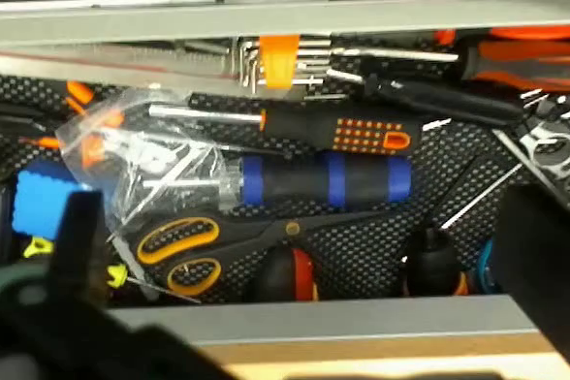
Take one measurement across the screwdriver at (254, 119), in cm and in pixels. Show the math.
Physical span ≈ 18.1 cm
Endpoints: (148, 111), (419, 133)
Span in pixels = √((419 − 148)² + (133 − 111)²) = 272 px
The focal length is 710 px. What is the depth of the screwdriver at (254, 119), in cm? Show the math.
Depth = focal length × physical span ÷ span in pixels = 710 × 18.1 ÷ 272 = 47.2 cm
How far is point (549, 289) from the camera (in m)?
0.139
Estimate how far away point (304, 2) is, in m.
0.420
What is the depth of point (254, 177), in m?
0.484
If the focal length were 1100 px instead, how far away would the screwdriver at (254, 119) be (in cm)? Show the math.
Depth = focal length × physical span ÷ span in pixels = 1100 × 18.1 ÷ 272 = 73.2 cm
